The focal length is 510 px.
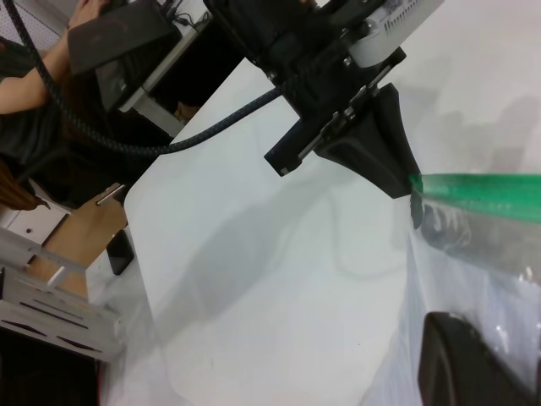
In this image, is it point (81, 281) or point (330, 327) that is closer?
point (330, 327)

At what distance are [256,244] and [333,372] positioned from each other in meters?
0.185

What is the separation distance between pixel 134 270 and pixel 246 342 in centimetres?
92.2

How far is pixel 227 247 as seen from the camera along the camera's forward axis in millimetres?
607

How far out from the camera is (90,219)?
115.18 inches

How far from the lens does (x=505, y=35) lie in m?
0.469

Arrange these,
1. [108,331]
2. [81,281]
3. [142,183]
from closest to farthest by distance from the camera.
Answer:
[142,183], [108,331], [81,281]

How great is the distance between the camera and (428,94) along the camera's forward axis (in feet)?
1.640

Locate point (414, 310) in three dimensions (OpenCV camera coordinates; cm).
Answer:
(11.6, 8.1, 40.4)

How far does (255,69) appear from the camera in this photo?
2.500 ft

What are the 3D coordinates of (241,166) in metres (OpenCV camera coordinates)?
(-0.032, -0.054, 0.668)

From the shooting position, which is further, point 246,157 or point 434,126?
point 246,157

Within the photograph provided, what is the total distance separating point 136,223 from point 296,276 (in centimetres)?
36.5

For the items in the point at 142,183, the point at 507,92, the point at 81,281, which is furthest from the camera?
the point at 81,281

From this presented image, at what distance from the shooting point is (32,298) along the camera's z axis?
1.176m

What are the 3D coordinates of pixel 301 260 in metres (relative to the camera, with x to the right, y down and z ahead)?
(0.035, 0.054, 0.515)

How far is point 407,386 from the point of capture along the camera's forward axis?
1.254 feet

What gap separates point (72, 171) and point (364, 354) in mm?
1912

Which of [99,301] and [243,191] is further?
[99,301]

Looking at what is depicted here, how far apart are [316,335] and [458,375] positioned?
37.8 cm

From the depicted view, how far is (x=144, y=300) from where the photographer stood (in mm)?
1278

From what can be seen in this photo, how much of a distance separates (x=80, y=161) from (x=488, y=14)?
71.28 inches

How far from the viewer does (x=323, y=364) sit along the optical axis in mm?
442
